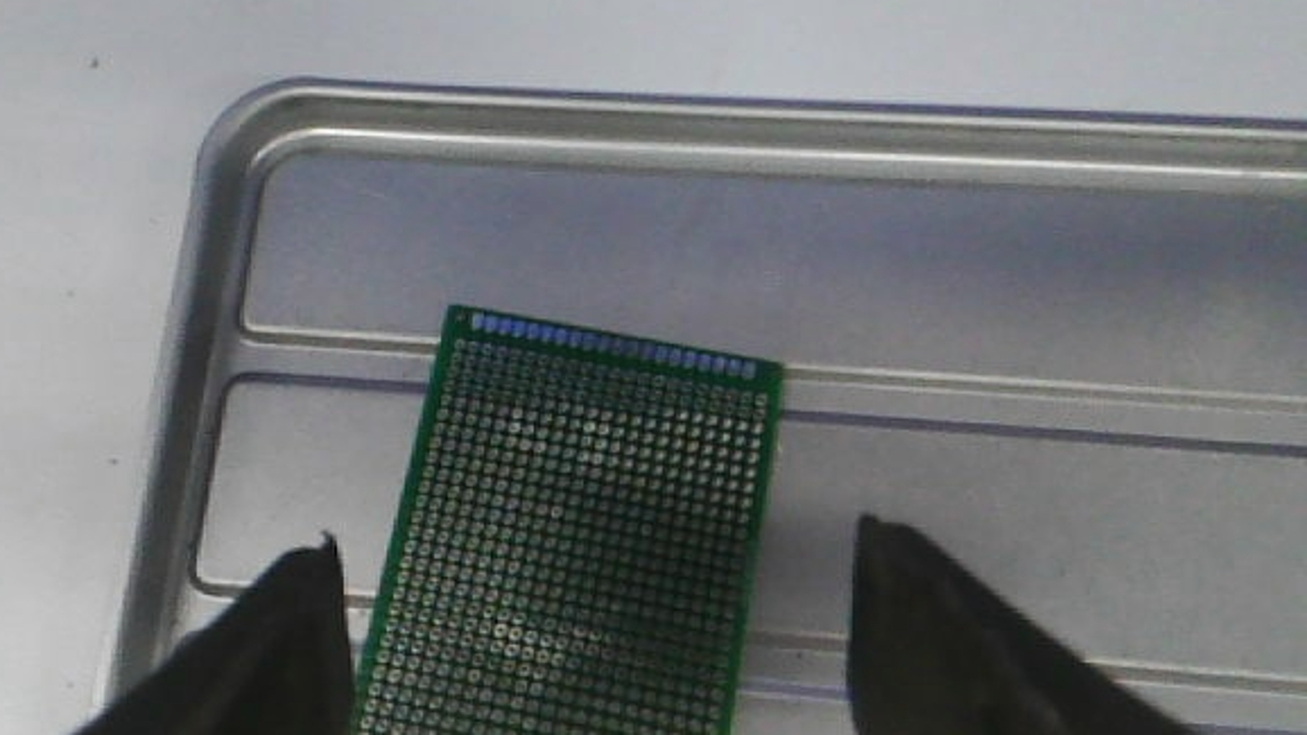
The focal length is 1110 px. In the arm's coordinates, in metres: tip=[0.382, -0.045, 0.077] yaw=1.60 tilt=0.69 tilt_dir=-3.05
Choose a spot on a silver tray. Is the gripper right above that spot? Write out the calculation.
Silver tray: pixel (1032, 320)
Going straight down, the gripper lands at: (624, 646)
Gap right in the image ≈ 0.073 m
Gap up in the image ≈ 0.054 m
Image right, in the arm's axes = (cos(yaw), sin(yaw)) = (cos(1.60), sin(1.60)) = (-0.029, 1.000)
Image up, in the arm's axes = (-sin(yaw), cos(yaw)) = (-1.000, -0.029)
Move = gap right × image right + gap up × image up = 0.073 × (-0.029, 1.000) + 0.054 × (-1.000, -0.029) = (-0.056, 0.071) m
Target = tip + move = (0.382, -0.045) + (-0.056, 0.071) = (0.326, 0.026) m
Distance to move = √((-0.056)² + 0.071²) = 0.090 m
Lined up (within 0.02 m)? 0.090 ≥ 0.02, so no
